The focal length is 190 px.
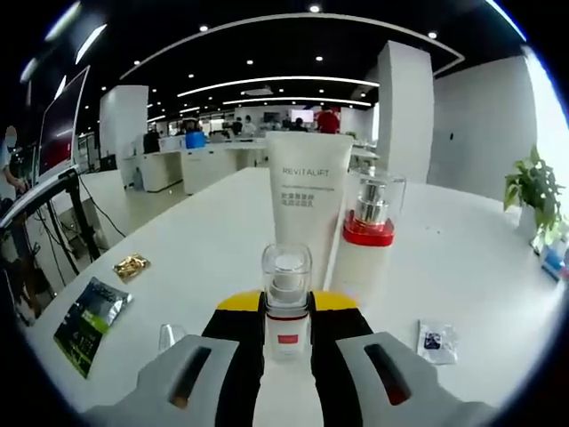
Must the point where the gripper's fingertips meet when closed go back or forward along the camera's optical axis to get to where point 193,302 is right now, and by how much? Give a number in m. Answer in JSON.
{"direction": "forward", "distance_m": 0.064}

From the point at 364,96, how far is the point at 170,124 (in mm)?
5966

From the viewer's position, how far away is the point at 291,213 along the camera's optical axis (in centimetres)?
13.0

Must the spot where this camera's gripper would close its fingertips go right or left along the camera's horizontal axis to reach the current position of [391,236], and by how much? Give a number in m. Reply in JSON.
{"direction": "right", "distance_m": 0.061}

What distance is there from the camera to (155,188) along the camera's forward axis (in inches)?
113.24

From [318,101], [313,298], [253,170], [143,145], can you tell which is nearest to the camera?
[313,298]

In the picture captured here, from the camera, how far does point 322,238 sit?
0.130 meters

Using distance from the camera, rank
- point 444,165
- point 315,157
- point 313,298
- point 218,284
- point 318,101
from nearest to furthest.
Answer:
point 313,298 → point 315,157 → point 218,284 → point 444,165 → point 318,101

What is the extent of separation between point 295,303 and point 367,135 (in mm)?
6105

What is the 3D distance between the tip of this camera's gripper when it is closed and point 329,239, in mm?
39

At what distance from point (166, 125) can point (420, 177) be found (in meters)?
6.293

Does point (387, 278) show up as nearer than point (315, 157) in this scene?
No

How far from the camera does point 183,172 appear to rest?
8.356ft

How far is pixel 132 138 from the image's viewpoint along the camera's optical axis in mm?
2856

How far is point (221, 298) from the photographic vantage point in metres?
0.205

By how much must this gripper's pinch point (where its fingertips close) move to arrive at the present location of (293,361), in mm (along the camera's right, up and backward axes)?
(-4, -86, -5)

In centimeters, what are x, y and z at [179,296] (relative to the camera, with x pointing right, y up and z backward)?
(-13.9, -11.3, -19.7)

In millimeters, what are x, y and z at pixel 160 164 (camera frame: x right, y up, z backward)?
(-2334, 850, -2857)

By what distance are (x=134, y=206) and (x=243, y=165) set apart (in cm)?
197.1

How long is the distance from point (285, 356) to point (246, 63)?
15.149ft

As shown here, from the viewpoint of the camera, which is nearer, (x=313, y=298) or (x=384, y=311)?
(x=313, y=298)

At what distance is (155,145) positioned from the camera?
104.51 inches

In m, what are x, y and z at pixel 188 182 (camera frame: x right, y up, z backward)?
(-1.527, 0.421, -2.629)

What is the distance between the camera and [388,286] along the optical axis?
22.0 centimetres

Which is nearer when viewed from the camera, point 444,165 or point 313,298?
point 313,298

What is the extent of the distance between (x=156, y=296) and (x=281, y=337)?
19.0 centimetres

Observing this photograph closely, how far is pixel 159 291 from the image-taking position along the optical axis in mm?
197
